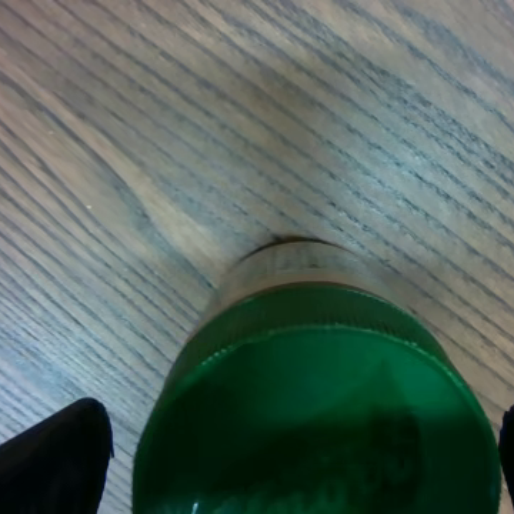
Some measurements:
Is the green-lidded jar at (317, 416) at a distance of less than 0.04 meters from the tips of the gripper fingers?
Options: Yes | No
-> Yes
